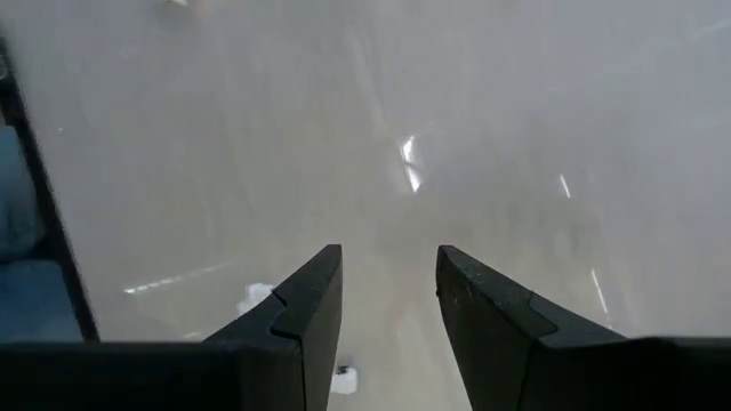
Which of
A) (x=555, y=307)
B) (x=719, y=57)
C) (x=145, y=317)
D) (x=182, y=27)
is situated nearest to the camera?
(x=555, y=307)

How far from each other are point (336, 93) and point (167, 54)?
0.357 ft

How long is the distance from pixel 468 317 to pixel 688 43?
15.2cm

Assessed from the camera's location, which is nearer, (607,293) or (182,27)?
(607,293)

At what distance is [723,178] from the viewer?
5.76 inches

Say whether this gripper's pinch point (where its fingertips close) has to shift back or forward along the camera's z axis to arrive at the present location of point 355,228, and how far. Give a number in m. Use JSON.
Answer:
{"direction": "forward", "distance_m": 0.081}

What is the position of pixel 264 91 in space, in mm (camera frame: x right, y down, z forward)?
(-53, -60, 199)

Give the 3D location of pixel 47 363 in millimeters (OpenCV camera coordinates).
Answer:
(-29, 15, 33)

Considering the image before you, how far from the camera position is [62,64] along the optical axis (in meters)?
0.24

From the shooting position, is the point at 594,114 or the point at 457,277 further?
the point at 594,114

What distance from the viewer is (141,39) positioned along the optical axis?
0.719 feet

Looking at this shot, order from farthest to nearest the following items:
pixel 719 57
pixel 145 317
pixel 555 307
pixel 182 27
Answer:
pixel 145 317 > pixel 182 27 > pixel 719 57 > pixel 555 307

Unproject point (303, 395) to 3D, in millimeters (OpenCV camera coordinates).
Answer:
(-10, 31, 60)

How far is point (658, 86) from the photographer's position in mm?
150

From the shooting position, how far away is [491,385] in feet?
0.24

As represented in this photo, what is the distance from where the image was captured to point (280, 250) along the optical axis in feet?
0.67

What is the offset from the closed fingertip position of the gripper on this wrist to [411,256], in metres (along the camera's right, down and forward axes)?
(0.013, 0.007, 0.074)

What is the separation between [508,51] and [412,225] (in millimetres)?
90

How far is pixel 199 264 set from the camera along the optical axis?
220mm

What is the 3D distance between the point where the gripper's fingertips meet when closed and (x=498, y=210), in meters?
0.08

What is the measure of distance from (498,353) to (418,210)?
0.369ft

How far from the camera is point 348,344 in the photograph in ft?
0.65

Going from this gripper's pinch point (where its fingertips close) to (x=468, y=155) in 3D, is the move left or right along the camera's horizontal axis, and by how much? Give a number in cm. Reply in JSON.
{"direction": "right", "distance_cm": 3.9}

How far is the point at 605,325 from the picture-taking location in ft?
0.53

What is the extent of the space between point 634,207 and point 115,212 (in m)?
0.28
